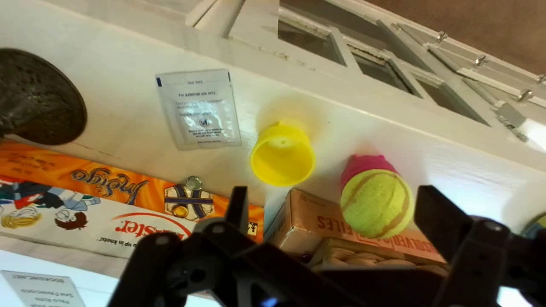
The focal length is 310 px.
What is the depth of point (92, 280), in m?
0.24
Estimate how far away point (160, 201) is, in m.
0.32
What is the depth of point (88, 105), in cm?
28.5
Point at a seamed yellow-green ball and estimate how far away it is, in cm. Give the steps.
Position in the image: (377, 205)
Endpoints: (342, 212), (411, 195)
Apparent size = √((411 - 342)² + (212 - 195)²) = 71 px
Actual size ≈ 5.9 cm
Distance from the camera = focal length · actual size / apparent size = 310 · 5.9 / 71 = 25.8 cm
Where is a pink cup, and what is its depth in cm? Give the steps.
Position in the image: (364, 165)
Endpoints: (342, 173), (387, 161)
Apparent size = √((387 - 342)² + (173 - 161)²) = 47 px
Actual size ≈ 4.4 cm
Distance from the camera = focal length · actual size / apparent size = 310 · 4.4 / 47 = 29.0 cm
